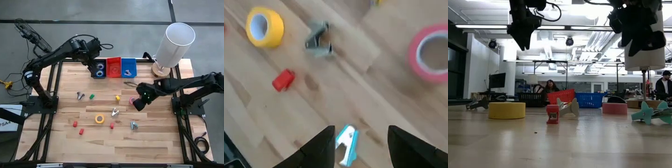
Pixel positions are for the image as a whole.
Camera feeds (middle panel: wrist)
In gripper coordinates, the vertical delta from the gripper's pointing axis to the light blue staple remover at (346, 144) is 106 millimeters down.
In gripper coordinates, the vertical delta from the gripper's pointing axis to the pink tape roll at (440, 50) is 36 millimeters up.
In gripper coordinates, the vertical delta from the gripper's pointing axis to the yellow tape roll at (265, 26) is 66 millimeters up.
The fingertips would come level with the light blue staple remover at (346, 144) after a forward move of 144 millimeters.
